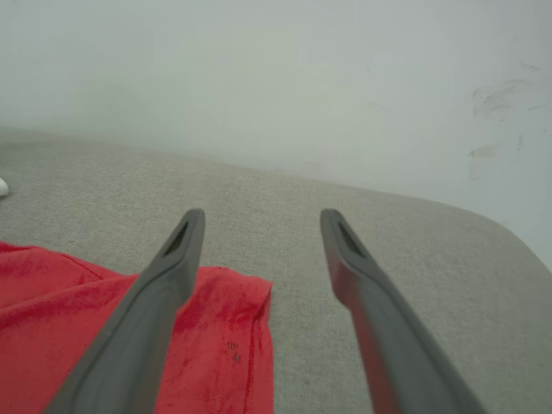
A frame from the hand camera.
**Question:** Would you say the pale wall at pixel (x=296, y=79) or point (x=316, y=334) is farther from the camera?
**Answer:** The pale wall at pixel (x=296, y=79)

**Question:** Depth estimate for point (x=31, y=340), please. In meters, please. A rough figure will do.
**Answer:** Around 0.16 meters

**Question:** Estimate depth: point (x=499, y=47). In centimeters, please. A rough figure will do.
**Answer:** Around 43 centimeters

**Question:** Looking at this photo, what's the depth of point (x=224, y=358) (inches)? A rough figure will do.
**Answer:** Around 7 inches

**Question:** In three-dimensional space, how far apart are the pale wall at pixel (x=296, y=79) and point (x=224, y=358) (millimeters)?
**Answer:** Around 439 millimeters

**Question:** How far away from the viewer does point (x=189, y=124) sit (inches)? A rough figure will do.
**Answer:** Around 22 inches

